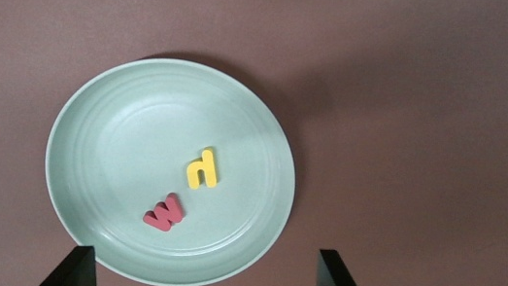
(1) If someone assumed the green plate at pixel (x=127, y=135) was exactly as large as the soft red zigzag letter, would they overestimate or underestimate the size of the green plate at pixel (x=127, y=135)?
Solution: underestimate
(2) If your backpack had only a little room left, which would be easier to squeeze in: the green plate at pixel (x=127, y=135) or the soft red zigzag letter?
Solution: the soft red zigzag letter
